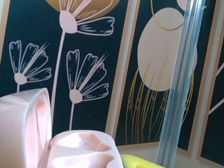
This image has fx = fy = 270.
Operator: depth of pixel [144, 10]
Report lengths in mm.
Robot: 745 millimeters
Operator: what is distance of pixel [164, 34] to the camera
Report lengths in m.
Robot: 0.824 meters
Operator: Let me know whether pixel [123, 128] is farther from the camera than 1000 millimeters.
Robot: no
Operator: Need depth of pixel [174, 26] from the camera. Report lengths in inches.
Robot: 33.6 inches
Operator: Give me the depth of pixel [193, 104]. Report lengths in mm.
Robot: 877 millimeters
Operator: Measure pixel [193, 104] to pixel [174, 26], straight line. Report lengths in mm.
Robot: 247 millimeters
